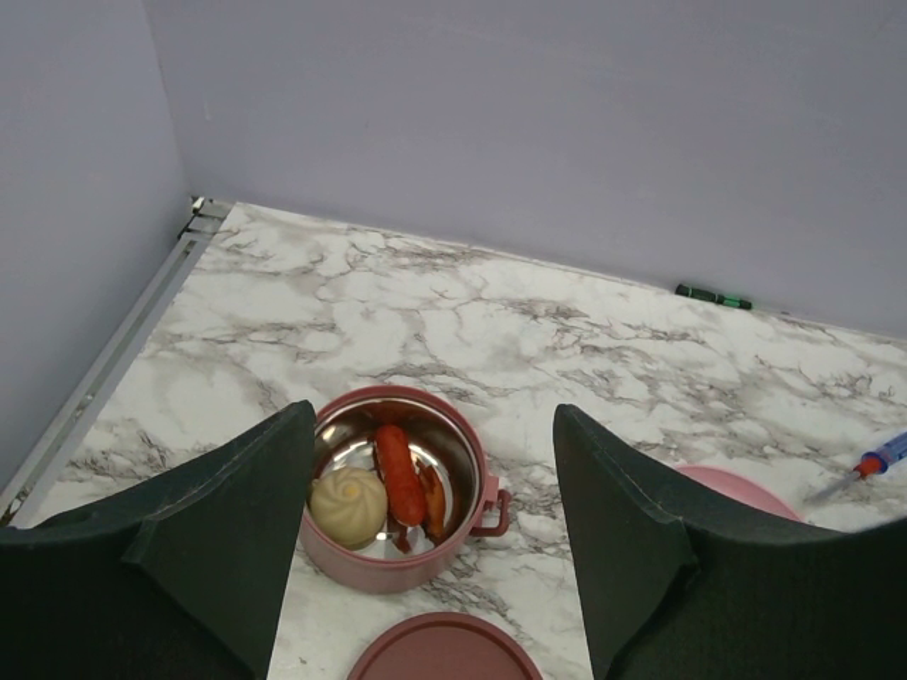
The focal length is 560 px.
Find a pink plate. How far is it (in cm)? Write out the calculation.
Pixel: (734, 485)
Edge pixels: (688, 464), (800, 517)
Apparent size = √((800 − 688)² + (517 − 464)²) = 124 px
True size ≈ 10.9 cm
Depth = focal length × true size ÷ apparent size = 560 × 10.9 ÷ 124 = 49.2 cm
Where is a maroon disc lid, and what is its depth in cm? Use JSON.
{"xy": [432, 645], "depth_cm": 39.1}
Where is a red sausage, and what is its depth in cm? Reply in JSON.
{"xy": [401, 480], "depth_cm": 43.5}
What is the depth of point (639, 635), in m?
0.082
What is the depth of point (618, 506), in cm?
9.1
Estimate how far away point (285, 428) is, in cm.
12.5
